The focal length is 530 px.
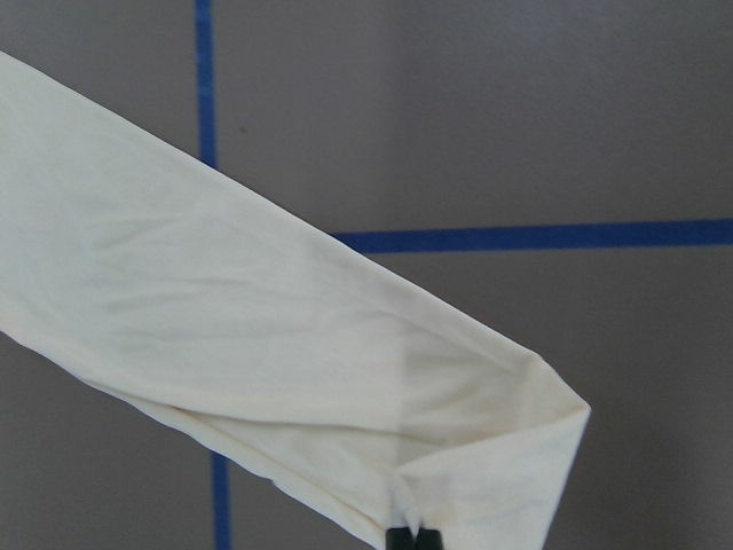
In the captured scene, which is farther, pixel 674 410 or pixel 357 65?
pixel 357 65

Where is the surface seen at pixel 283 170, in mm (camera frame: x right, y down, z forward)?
(-45, -55, 283)

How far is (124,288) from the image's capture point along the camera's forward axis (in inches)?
12.07

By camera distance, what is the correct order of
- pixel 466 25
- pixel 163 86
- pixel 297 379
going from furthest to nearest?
pixel 163 86 → pixel 297 379 → pixel 466 25

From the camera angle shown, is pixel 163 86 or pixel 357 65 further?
pixel 163 86

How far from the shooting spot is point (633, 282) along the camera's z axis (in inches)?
9.04

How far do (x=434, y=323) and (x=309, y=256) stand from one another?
0.07 meters

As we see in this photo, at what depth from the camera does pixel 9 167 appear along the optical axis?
32.0cm

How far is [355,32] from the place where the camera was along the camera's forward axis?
265mm

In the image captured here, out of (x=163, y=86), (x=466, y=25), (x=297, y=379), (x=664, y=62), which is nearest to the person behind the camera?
(x=664, y=62)

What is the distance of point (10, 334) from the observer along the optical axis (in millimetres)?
325

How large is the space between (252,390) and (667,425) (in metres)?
0.20

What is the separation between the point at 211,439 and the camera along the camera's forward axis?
0.943 ft

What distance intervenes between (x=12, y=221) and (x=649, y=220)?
355 millimetres

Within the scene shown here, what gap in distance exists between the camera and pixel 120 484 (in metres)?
0.32

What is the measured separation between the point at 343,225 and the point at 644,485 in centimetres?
18.3

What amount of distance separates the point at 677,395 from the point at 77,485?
1.119 ft

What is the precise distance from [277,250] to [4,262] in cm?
19.0

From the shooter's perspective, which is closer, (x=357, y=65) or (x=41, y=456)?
(x=357, y=65)

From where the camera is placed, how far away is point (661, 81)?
8.79 inches

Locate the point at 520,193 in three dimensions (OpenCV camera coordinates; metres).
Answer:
(0.070, -0.037, 0.244)

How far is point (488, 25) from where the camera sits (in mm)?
244

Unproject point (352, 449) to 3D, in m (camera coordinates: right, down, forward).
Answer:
(-0.008, 0.088, 0.264)
